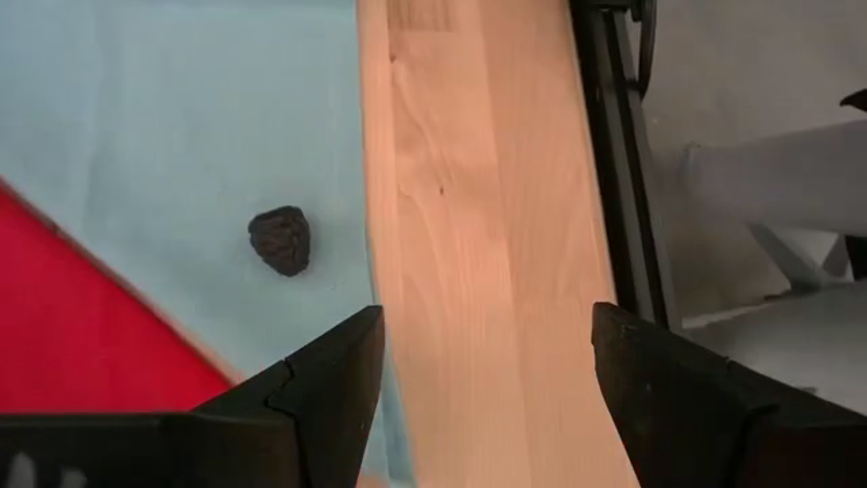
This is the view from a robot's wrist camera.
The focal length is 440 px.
Does the small dark bumpy berry come in narrower than 0.4in? (yes/no) -> No
To land on the teal cloth near (182, 103), should the small dark bumpy berry move up or down on screen? -> up
